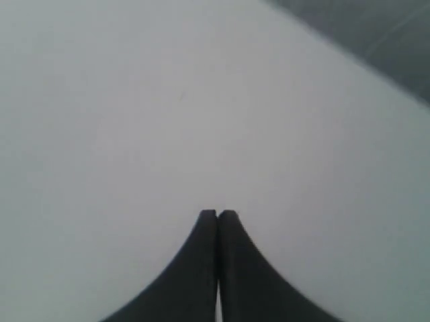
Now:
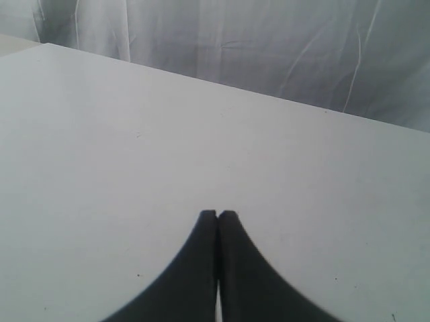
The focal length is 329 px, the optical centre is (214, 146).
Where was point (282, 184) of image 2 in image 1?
[335, 230]
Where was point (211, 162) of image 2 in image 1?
[257, 177]
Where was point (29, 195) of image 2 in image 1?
[34, 184]
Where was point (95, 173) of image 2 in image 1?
[117, 165]
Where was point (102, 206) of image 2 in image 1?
[117, 221]
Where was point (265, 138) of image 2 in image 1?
[327, 151]
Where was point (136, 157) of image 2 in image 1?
[170, 151]
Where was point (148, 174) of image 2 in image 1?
[179, 180]
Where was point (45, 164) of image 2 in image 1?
[61, 138]
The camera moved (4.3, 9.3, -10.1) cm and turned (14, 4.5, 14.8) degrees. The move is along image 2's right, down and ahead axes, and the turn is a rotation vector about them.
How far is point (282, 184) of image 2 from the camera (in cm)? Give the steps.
Match in image 1: (335, 230)
Lens distortion: small
Without the rotation = (335, 230) rotated by (-14, -4.5, -14.8) degrees = (344, 284)
Shift in y = 284 - 184 = 100 px
Pixels from centre = 284 - 146 = 138 px
Depth = (focal length * move down - pixels from centre * move ahead) / shift = (329 * 9.3 - 138 * (-10.1)) / 100 = (3059.7 - (-1393.8)) / 100 = 4453.5 / 100 = 44.5 cm
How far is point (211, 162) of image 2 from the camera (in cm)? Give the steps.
Match in image 1: (257, 177)
Lens distortion: small
Without the rotation = (257, 177) rotated by (-14, -4.5, -14.8) degrees = (250, 251)
Shift in y = 251 - 162 = 89 px
Pixels from centre = 251 - 146 = 105 px
Depth = (focal length * move down - pixels from centre * move ahead) / shift = (329 * 9.3 - 105 * (-10.1)) / 89 = (3059.7 - (-1060.5)) / 89 = 4120.2 / 89 = 46.3 cm
